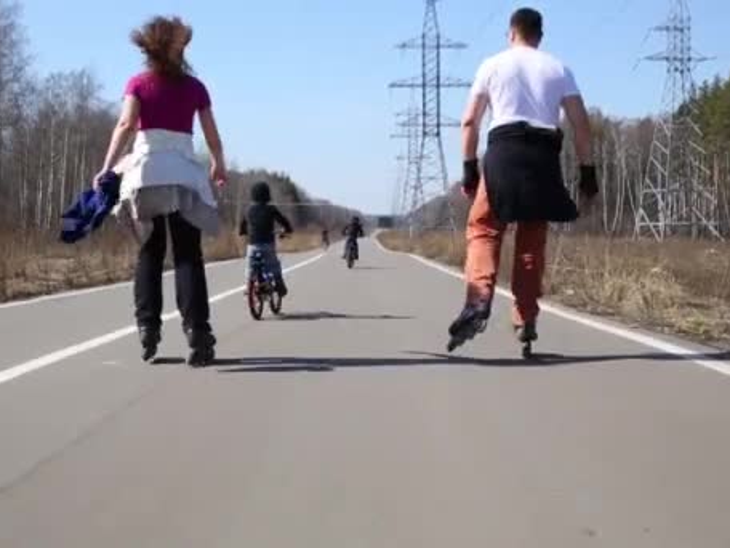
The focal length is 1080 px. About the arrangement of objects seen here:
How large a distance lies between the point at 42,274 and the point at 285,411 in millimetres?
17351

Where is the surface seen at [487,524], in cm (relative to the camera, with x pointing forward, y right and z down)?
(361, 41, 83)

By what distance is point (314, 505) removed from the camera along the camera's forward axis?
12.6 ft

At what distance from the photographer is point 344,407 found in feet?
18.4

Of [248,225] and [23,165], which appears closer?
[248,225]

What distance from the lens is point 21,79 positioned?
57.9 metres

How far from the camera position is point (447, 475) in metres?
4.25

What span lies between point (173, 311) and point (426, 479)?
8230mm

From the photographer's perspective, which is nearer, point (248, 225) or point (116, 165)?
point (116, 165)

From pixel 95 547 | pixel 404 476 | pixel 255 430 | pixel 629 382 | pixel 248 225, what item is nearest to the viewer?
pixel 95 547

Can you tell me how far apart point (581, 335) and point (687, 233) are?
5899 cm

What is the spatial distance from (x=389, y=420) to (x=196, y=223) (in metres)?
2.60

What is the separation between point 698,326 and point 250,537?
7346mm

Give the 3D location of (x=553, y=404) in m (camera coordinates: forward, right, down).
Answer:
(5.63, 0.97, 0.68)

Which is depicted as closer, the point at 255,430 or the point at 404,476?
the point at 404,476

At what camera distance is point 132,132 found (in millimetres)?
7095

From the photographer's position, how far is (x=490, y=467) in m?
4.36

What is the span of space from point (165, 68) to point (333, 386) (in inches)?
96.3

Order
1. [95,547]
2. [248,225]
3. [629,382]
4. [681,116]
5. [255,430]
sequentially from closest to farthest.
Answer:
1. [95,547]
2. [255,430]
3. [629,382]
4. [248,225]
5. [681,116]

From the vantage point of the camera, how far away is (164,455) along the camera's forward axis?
4.54m

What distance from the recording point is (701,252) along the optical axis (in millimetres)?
37336

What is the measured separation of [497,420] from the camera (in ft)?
17.2

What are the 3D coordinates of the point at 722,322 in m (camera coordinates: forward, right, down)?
(10.20, 3.35, 0.46)
